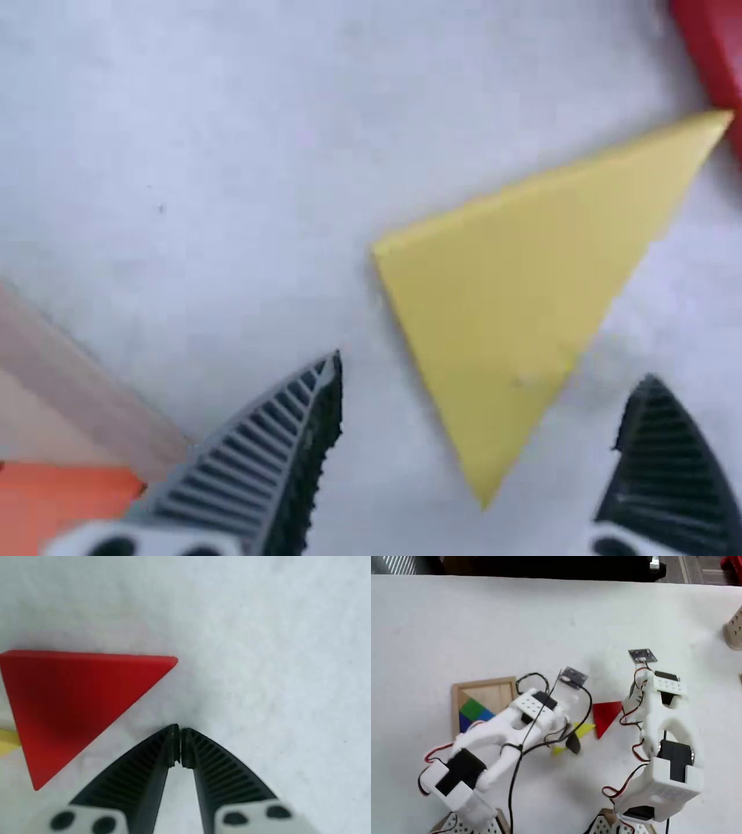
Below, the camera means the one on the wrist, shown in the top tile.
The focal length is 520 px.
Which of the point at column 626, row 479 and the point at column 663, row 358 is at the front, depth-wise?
the point at column 626, row 479
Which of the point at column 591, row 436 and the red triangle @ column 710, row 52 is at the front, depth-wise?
the red triangle @ column 710, row 52
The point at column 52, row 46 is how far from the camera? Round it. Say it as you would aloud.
ten centimetres
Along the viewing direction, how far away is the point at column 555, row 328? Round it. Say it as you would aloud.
eleven centimetres
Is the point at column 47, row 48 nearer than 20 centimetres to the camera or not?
yes
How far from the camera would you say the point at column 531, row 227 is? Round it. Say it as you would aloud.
ten centimetres
